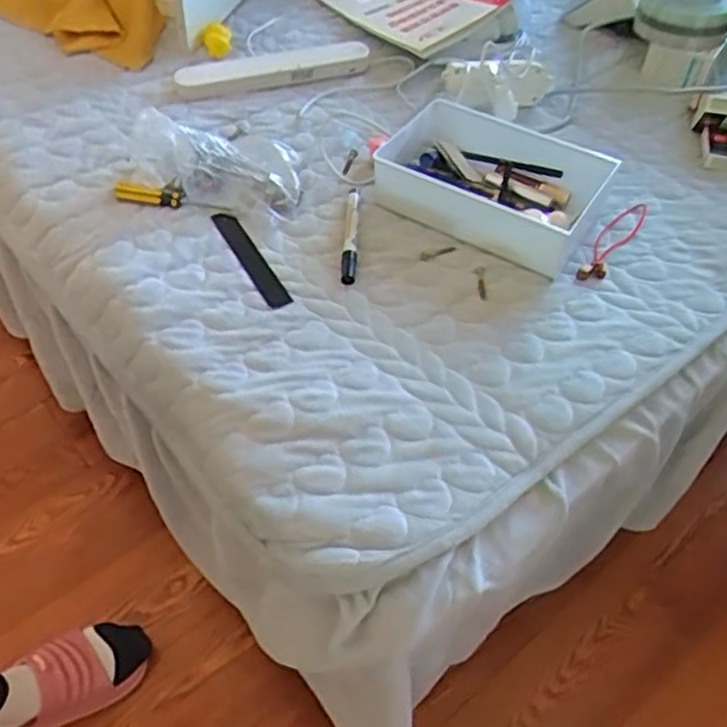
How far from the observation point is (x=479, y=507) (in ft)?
1.808

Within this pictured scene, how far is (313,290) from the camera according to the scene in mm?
689

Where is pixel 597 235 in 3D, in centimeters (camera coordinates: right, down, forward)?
(24.9, -13.7, 75.9)

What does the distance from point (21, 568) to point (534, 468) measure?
28.88 inches

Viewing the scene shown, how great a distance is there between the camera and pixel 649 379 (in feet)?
2.088

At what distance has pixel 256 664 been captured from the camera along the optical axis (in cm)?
90.2

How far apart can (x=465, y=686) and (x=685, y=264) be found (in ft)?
1.908

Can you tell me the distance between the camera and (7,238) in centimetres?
75.9

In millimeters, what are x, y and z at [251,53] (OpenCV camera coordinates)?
(-149, -411, 946)

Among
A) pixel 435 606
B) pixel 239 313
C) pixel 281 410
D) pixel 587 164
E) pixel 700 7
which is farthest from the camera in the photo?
pixel 700 7

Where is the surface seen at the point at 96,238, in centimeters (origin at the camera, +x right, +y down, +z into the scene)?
(-26.2, -12.2, 70.0)

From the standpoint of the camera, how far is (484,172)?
2.629 feet

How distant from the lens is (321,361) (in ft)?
2.071

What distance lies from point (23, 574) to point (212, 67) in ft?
2.315

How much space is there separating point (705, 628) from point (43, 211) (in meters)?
0.978

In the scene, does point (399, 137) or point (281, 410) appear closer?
point (281, 410)

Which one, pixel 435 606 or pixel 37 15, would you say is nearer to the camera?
pixel 435 606

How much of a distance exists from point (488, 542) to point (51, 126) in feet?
2.204

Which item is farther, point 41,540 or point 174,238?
point 41,540

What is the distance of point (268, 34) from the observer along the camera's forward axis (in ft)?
3.118

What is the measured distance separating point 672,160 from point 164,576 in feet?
2.765

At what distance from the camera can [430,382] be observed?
0.624 m

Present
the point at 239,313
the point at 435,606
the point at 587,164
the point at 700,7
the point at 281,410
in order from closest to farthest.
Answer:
1. the point at 435,606
2. the point at 281,410
3. the point at 239,313
4. the point at 587,164
5. the point at 700,7
